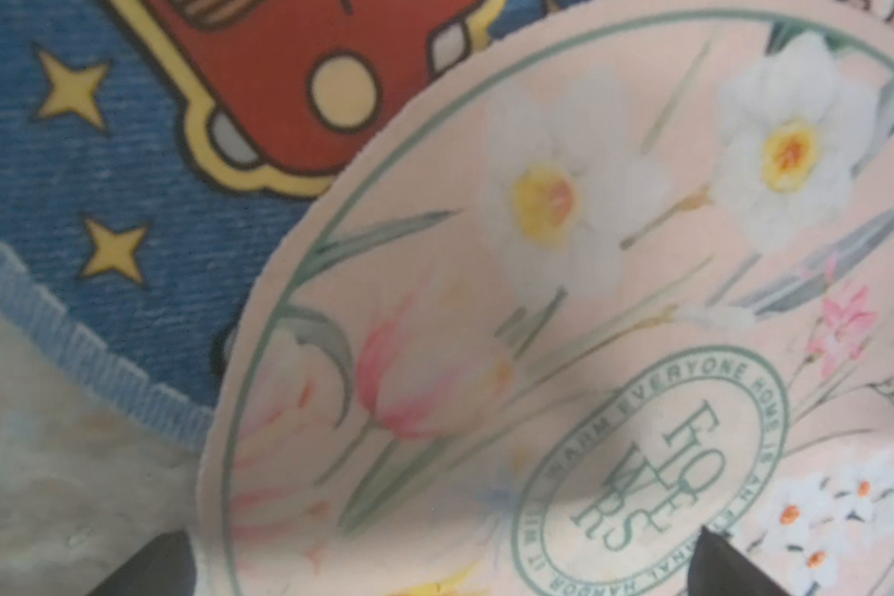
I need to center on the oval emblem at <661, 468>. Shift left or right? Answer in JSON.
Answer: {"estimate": "right"}
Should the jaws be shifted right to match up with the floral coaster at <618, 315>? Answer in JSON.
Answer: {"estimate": true}
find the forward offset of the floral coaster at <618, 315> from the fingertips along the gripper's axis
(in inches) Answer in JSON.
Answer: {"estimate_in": 0.8}
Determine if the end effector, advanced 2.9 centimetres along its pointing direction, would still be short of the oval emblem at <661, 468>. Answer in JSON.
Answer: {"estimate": false}
